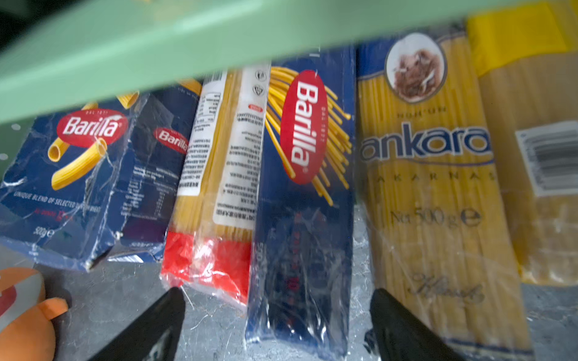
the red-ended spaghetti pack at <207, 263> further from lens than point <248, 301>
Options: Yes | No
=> Yes
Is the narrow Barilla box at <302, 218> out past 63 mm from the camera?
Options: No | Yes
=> Yes
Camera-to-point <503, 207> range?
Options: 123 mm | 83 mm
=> 123 mm
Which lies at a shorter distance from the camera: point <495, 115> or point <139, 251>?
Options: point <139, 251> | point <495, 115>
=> point <495, 115>
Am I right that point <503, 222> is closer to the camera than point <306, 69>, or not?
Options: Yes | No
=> Yes
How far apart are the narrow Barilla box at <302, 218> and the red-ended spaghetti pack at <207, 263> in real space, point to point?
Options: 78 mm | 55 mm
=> 78 mm
